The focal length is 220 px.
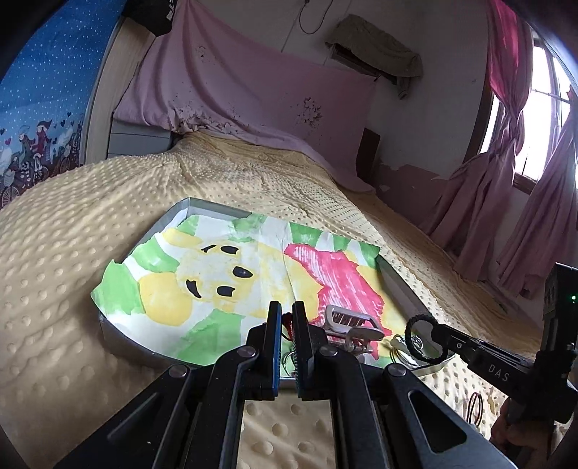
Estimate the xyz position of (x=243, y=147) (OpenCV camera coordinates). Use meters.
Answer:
(-0.220, -0.542, 1.057)

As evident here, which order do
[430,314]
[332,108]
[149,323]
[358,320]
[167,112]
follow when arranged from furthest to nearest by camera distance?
[332,108] → [167,112] → [430,314] → [358,320] → [149,323]

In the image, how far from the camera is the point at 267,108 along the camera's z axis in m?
1.295

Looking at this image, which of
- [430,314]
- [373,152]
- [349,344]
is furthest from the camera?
[373,152]

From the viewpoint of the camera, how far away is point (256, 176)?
67.8 centimetres

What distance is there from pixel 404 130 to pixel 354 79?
56.9 centimetres

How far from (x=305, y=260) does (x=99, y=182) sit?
38.1 cm

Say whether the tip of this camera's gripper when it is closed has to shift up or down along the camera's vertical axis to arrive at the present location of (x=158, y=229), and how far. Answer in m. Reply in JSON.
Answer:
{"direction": "up", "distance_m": 0.059}

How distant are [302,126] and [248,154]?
2.115 feet

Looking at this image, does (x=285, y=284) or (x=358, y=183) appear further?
(x=358, y=183)

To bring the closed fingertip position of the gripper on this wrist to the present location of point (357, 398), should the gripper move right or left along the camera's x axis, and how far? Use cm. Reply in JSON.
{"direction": "right", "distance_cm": 2.1}

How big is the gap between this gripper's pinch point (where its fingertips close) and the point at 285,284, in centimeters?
12.8

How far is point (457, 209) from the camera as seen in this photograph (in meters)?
0.819

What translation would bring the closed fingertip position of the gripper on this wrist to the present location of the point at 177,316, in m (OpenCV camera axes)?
(-0.086, 0.017, 0.028)

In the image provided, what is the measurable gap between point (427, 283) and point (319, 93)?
1.485 meters

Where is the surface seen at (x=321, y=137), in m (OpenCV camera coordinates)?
(0.265, -0.835, 1.467)

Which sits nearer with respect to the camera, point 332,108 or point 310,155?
point 310,155

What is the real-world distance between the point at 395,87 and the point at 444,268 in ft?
5.256

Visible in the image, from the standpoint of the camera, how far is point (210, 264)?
234 mm

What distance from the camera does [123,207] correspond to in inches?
9.80

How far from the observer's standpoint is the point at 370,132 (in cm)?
153.1

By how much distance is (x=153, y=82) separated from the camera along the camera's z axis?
837 millimetres

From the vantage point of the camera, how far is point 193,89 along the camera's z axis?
100.0 cm

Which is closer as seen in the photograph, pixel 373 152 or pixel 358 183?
pixel 358 183

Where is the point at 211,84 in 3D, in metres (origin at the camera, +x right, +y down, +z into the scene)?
(-0.460, -1.041, 1.038)

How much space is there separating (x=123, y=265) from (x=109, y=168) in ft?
1.189

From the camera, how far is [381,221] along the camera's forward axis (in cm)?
105.3
